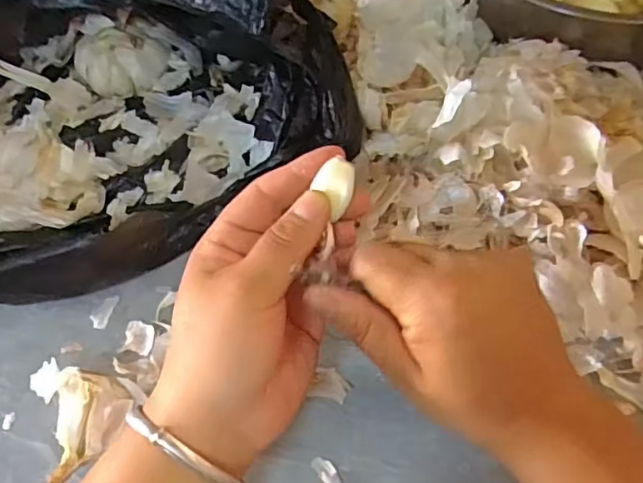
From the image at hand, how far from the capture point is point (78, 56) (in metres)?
0.417

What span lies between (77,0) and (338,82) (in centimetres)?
17.9

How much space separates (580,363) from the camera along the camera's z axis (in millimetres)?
325

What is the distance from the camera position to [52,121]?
398 millimetres

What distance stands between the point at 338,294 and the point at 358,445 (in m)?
0.116

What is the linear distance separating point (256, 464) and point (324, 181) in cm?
15.4

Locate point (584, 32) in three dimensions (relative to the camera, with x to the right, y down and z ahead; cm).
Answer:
(17.0, -13.5, 37.5)

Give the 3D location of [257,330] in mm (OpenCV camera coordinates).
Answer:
(-25, 35, 228)

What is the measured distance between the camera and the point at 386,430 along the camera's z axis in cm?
30.9

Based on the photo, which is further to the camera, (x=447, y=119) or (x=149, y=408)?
(x=447, y=119)

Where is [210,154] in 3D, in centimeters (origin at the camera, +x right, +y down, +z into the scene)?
(-7.2, -5.6, 37.4)

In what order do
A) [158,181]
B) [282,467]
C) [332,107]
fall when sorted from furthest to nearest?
1. [158,181]
2. [332,107]
3. [282,467]

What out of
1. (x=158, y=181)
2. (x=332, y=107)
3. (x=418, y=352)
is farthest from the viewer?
(x=158, y=181)

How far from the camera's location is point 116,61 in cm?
40.7

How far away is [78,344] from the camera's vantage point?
1.101 ft

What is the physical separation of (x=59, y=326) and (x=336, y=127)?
0.201 metres

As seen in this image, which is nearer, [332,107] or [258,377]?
[258,377]

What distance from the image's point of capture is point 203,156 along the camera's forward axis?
372mm

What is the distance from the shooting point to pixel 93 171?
1.253ft

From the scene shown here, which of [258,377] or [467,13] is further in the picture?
[467,13]

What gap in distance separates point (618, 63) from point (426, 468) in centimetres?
28.2

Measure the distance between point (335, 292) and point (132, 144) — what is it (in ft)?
0.767

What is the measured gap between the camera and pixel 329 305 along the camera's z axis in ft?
0.758
